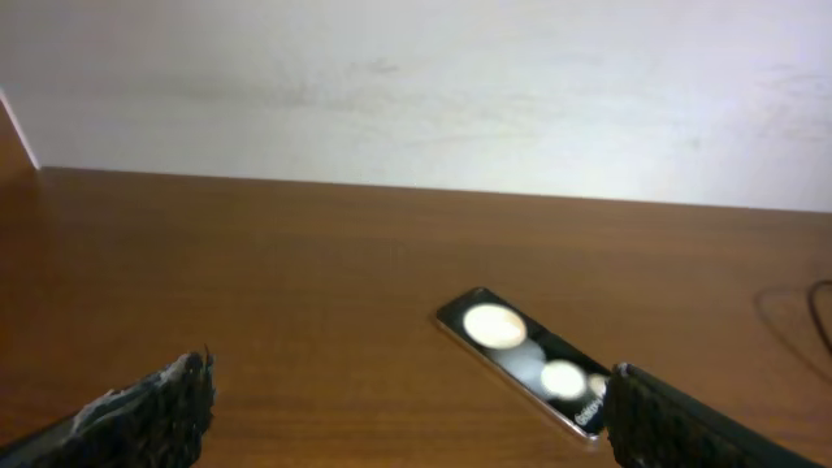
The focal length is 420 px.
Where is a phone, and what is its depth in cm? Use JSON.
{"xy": [559, 376], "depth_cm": 34.1}
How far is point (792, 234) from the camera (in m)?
0.587
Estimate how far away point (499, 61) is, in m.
0.547
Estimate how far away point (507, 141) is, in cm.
60.2
